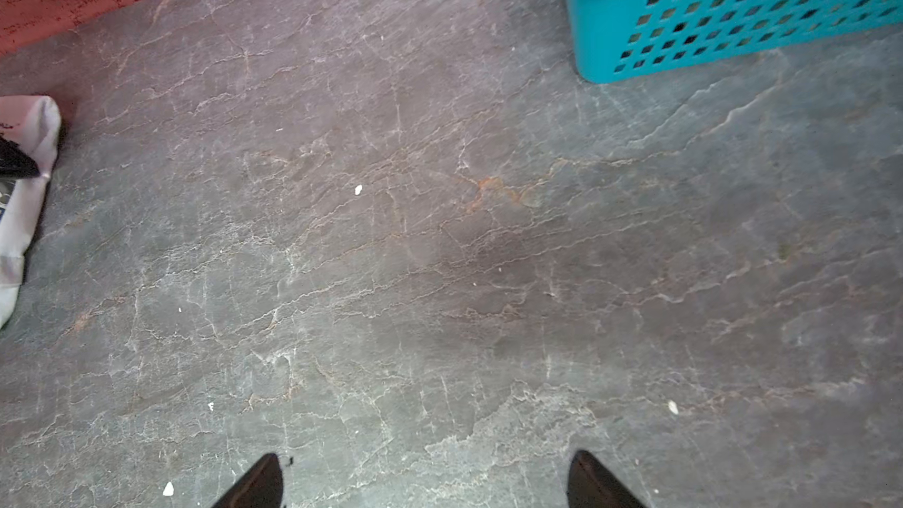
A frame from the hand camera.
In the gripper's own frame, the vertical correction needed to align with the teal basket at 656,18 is 11.4 cm up.
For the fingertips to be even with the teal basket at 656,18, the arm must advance 14.6 cm.
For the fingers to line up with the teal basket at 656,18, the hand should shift 11.9 cm to the right.
